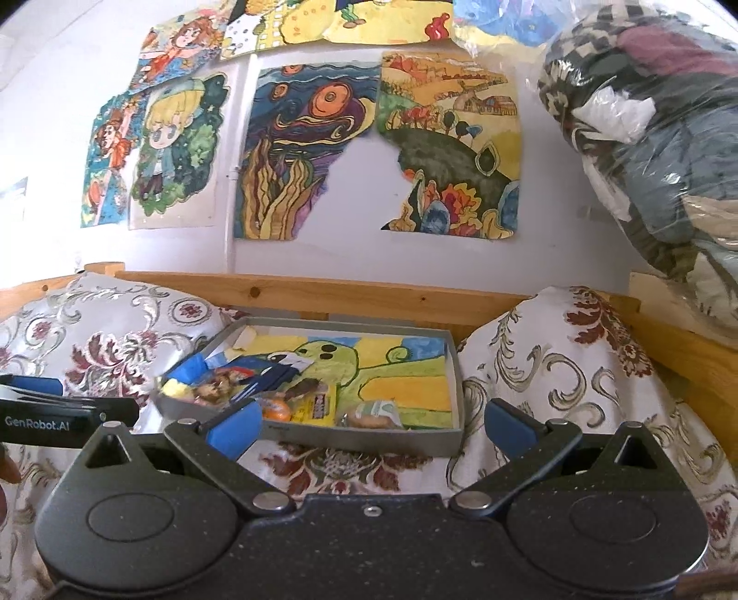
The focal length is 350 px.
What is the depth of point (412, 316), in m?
0.550
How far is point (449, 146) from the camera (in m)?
0.550
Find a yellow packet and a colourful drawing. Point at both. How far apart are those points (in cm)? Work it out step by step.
Yellow packet: at (316, 409), depth ≈ 37.9 cm
Colourful drawing: at (308, 111), depth ≈ 57.0 cm
Offset across the image ≈ 50.3 cm
Depth offset = 57.0 − 37.9 = 19.1 cm
Distance = √(offset across the image² + depth offset²) = √(50.3² + 19.1²) = 53.8 cm
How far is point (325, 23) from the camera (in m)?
0.512
